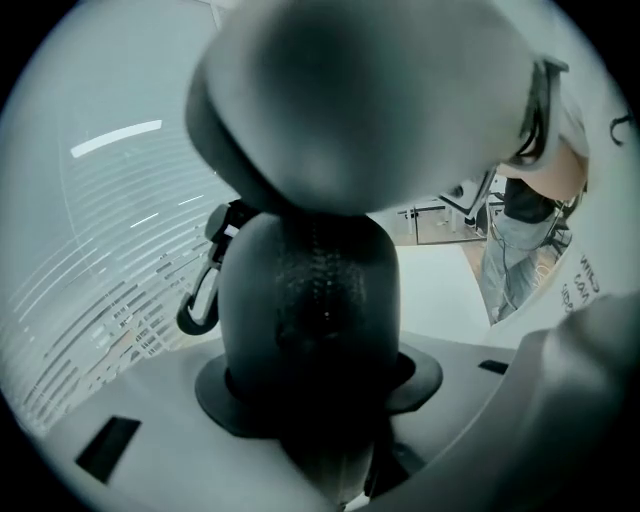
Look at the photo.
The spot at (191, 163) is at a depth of 33.6 centimeters.
